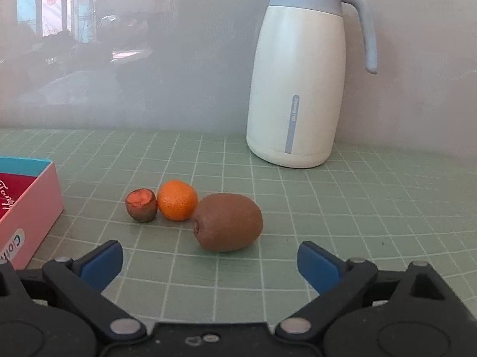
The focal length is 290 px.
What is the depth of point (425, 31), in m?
0.366
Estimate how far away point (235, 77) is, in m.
0.454
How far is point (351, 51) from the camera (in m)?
0.406
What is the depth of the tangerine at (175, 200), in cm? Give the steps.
Real size ≈ 3.9 cm
Edges: (167, 219), (185, 182)
Size in the image = sqrt((185 - 167)^2 + (219 - 182)^2) = 41 px
Distance = focal length * real size / size in the image = 290 * 3.9 / 41 = 27.6 cm
